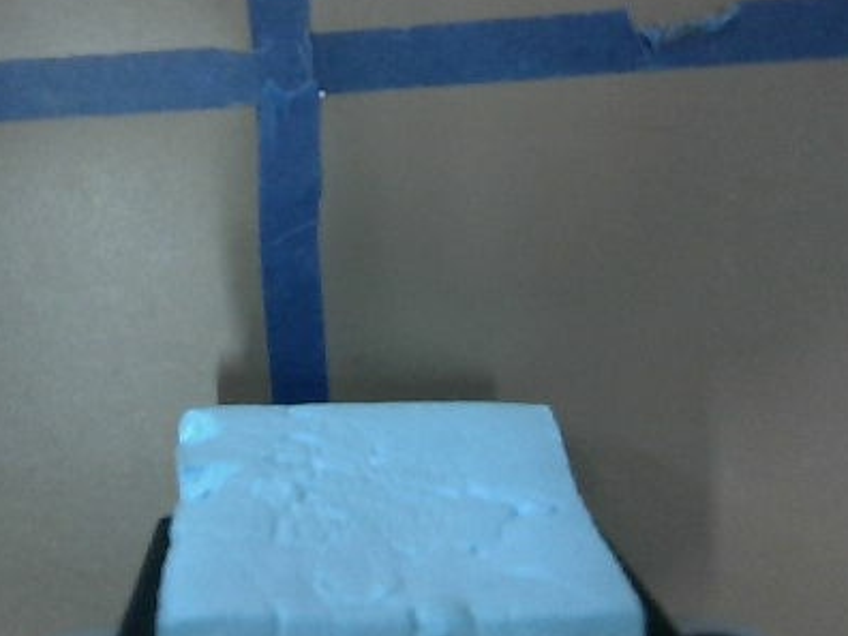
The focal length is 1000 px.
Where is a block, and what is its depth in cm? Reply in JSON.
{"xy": [384, 562], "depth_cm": 12.7}
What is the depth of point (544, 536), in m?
0.132
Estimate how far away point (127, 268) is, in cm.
17.1
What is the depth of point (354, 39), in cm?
15.8
